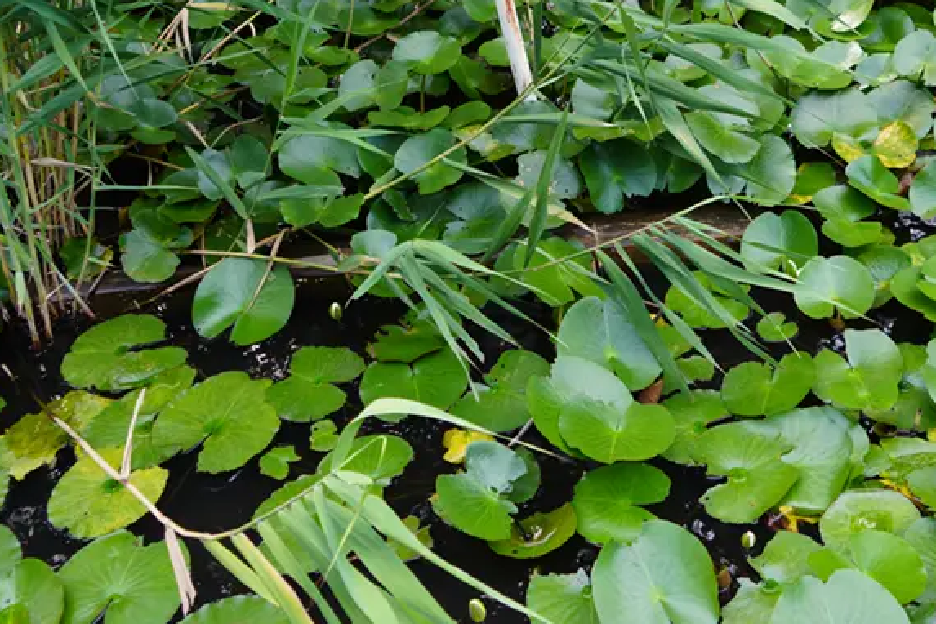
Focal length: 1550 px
What is the depth value of the wooden stake seen at (502, 0)? (Unit: meters) Answer: 2.46 m
What's the camera's distance to the water lily pad seen at (218, 422)? (Unit: meters) Answer: 2.17 m
Distance of the water lily pad seen at (218, 422) relative to the wooden stake seen at (502, 0)? (Unit: meters) Answer: 0.78 m
